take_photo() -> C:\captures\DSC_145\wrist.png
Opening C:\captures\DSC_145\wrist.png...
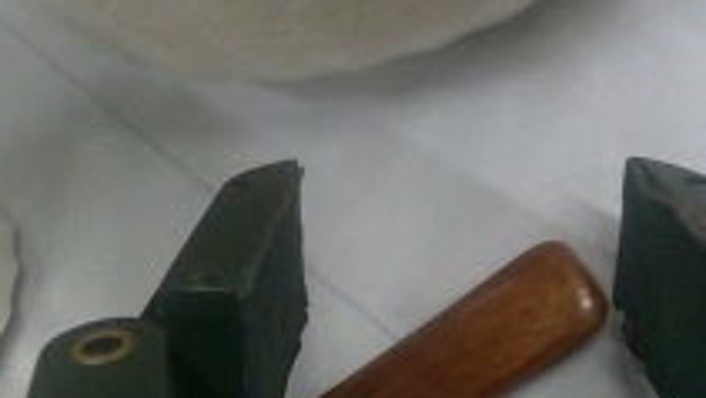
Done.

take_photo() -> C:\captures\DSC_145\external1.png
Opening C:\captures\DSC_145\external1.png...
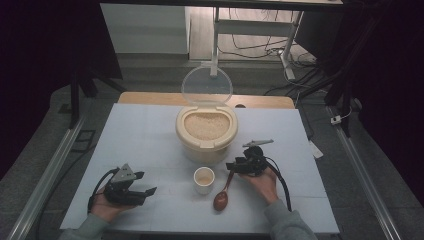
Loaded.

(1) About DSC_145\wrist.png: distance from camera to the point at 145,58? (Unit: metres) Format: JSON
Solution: {"answer_m": 0.13}
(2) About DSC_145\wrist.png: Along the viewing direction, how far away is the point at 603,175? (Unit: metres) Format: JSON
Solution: {"answer_m": 0.12}
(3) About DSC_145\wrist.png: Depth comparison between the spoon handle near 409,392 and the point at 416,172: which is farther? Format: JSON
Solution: {"answer": "point at 416,172"}
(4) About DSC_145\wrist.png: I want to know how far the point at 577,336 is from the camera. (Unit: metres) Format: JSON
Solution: {"answer_m": 0.11}
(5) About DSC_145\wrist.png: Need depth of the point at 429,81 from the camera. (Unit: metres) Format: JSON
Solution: {"answer_m": 0.14}
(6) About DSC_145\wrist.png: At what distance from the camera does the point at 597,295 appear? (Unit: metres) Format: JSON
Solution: {"answer_m": 0.10}
